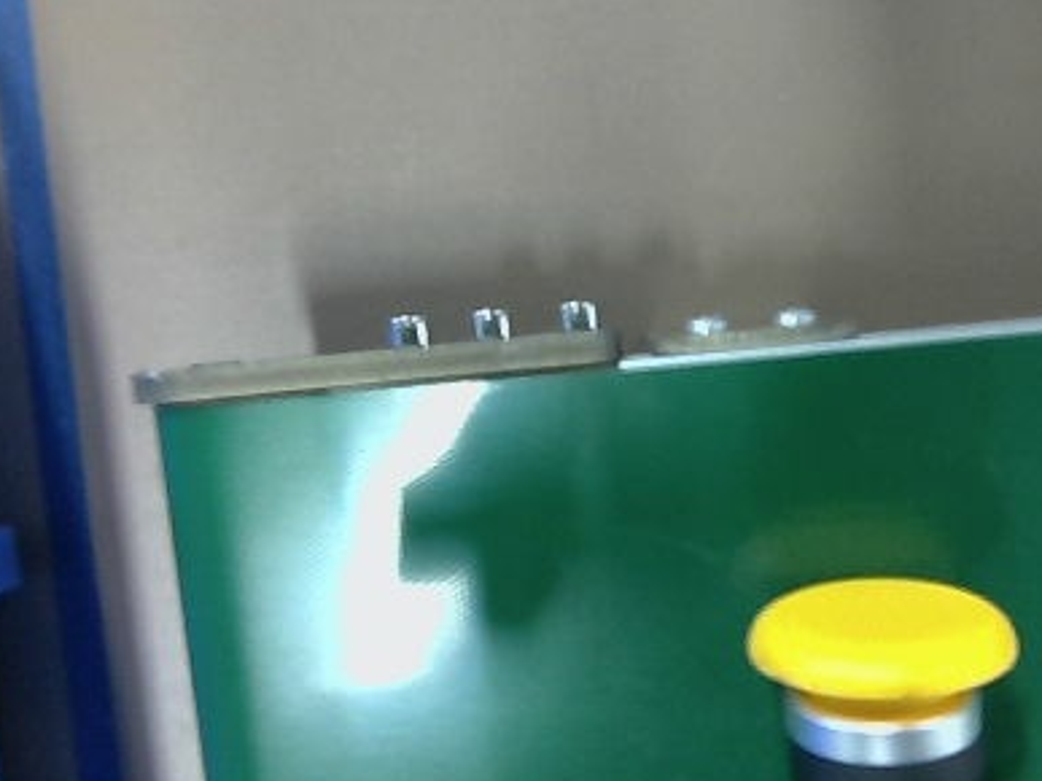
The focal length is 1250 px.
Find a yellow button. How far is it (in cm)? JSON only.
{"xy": [876, 647], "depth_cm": 20.0}
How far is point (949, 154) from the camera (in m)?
0.267
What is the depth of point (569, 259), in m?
0.271
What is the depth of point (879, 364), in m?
0.203
